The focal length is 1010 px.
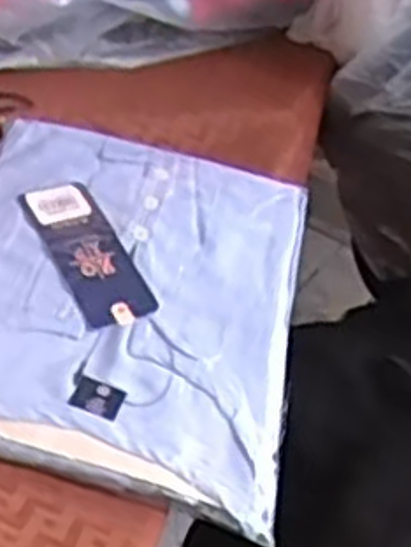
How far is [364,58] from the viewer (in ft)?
2.54

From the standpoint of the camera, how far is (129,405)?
551 mm

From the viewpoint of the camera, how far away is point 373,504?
578mm

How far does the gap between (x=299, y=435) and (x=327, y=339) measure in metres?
0.12

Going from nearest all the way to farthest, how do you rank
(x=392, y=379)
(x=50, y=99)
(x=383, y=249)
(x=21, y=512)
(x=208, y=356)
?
(x=21, y=512) < (x=208, y=356) < (x=392, y=379) < (x=50, y=99) < (x=383, y=249)

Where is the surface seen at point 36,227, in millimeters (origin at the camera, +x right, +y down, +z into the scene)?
(-104, -28, 618)

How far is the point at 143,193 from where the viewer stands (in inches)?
25.83

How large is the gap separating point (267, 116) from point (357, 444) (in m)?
0.27

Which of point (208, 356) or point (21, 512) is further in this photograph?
point (208, 356)

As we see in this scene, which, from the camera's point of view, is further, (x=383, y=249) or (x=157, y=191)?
(x=383, y=249)

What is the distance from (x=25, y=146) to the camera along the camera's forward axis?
0.68m

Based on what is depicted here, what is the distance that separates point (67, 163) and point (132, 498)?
23.5cm

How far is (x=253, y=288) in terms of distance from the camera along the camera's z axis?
625mm

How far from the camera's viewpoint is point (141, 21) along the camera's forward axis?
0.76 metres

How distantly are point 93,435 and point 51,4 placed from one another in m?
0.32

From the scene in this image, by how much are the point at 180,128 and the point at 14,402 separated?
289mm

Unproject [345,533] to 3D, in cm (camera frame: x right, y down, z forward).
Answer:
(7.2, 13.6, 57.0)

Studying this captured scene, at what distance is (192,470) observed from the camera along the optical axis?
536 millimetres

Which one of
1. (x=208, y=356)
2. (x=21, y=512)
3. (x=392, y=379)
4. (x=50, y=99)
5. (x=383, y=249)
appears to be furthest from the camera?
(x=383, y=249)

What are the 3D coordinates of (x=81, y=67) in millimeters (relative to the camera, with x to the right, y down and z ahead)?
(-94, -157, 754)

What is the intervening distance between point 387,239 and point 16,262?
13.98 inches

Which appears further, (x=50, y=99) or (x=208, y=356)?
(x=50, y=99)

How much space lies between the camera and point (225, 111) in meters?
0.76
